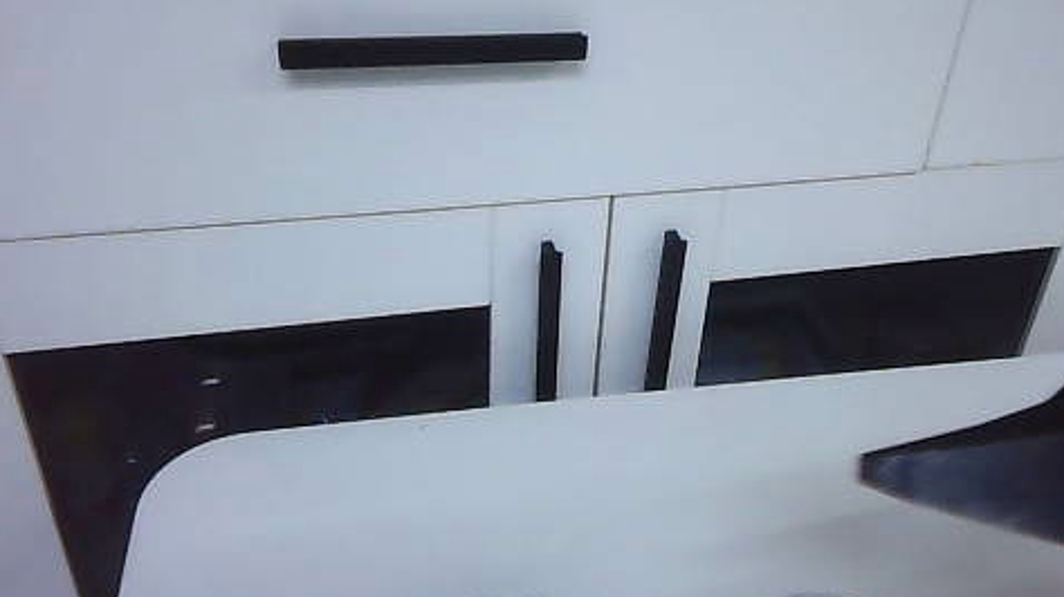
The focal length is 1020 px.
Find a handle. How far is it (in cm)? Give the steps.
Pixel: (434, 50)
Edge pixels: (279, 55), (586, 48)
Apparent span = sqrt((586 - 279)^2 + (55 - 48)^2) = 307 px
Physical span: about 14.8 cm
Depth = focal length * physical span / apparent span = 1020 * 14.8 / 307 = 49.2 cm
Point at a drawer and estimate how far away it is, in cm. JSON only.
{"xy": [88, 3], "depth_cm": 45.6}
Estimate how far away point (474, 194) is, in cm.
56.3
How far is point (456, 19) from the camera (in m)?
0.50
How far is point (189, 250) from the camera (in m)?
0.54
